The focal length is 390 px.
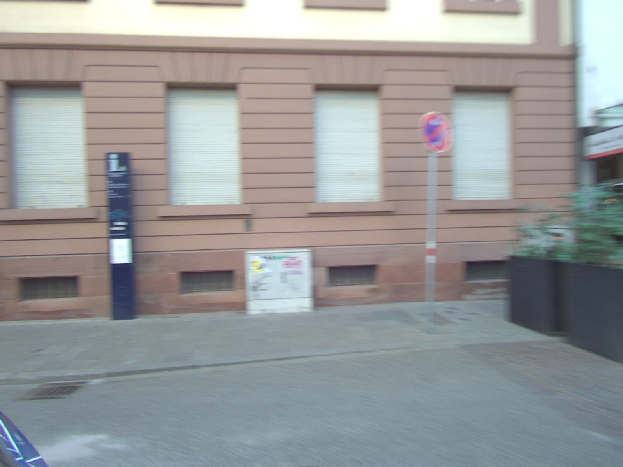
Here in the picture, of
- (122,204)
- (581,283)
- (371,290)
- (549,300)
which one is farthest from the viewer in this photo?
(371,290)

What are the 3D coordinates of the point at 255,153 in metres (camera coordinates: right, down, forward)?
(-1.02, -1.42, 7.04)

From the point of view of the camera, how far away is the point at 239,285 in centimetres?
698

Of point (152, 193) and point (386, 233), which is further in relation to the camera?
point (386, 233)

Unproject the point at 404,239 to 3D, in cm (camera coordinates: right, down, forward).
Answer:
(176, 11, 733)

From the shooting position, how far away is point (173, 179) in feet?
23.4

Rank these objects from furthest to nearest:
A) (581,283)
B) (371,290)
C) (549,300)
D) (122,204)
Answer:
(371,290), (122,204), (549,300), (581,283)

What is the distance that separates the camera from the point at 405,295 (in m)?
7.28

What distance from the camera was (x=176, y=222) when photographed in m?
6.90

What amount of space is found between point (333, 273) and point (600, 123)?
6103 mm

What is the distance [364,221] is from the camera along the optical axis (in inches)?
287

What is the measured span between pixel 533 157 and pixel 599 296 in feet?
13.3

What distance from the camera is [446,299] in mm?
7332

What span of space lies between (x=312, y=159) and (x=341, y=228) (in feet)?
4.44

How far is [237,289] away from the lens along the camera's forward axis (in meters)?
6.95

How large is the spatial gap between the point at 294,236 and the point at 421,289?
8.47 feet

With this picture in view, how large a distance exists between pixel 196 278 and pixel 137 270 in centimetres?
101

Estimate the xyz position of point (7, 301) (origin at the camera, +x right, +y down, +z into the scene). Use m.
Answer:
(-5.16, 1.12, 6.57)

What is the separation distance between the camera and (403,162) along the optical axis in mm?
7323

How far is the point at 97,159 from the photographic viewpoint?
22.2ft

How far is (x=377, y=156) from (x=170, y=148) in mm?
3882

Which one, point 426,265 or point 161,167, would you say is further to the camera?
point 426,265

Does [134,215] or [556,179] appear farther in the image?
[556,179]
